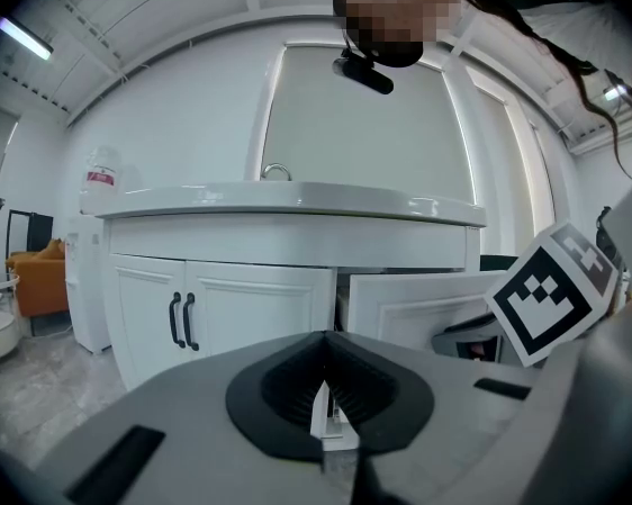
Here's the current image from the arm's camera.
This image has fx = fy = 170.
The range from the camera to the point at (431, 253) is 29.1 cm.
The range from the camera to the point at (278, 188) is 27.1 cm.
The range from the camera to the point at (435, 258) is 29.1 cm.
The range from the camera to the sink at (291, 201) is 27.2 cm.
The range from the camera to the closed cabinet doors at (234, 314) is 29.1 cm.
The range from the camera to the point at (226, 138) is 76.6 cm.
